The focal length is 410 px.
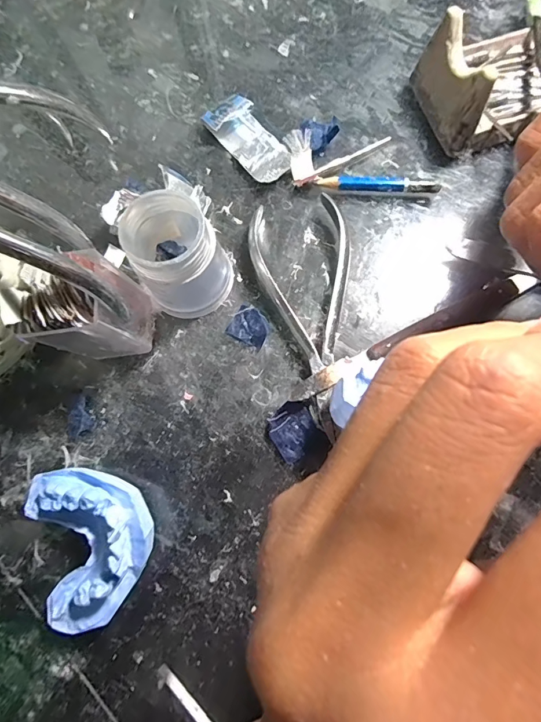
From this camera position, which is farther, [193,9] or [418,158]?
[193,9]

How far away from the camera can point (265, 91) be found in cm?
25.1

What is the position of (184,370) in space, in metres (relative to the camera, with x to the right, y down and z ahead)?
(-0.043, 0.005, 0.210)

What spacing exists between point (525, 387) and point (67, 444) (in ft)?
0.67

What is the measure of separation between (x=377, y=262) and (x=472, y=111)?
0.289 feet

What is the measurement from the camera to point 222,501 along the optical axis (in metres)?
0.19

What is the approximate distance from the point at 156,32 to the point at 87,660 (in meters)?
0.35

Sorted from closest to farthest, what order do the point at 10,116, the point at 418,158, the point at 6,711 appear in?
the point at 6,711 < the point at 418,158 < the point at 10,116

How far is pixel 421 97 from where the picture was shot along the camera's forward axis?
23.7 centimetres

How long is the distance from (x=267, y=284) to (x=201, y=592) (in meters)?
0.14

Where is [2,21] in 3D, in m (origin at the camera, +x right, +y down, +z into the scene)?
(-0.177, -0.224, 0.277)

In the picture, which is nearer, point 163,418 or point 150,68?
point 163,418

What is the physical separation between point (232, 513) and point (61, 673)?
93 mm

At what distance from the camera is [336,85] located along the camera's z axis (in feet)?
0.81

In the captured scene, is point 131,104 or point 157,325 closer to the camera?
point 157,325

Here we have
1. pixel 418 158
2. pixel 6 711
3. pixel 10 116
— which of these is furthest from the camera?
pixel 10 116

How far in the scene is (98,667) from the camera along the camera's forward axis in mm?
180

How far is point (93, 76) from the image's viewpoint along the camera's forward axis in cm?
26.2

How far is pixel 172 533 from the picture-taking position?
192 mm

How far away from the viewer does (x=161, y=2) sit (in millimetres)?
275

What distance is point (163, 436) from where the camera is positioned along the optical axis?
20.2cm

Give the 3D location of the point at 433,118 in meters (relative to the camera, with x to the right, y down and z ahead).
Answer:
(0.093, -0.138, 0.230)

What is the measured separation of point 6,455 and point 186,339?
0.10m
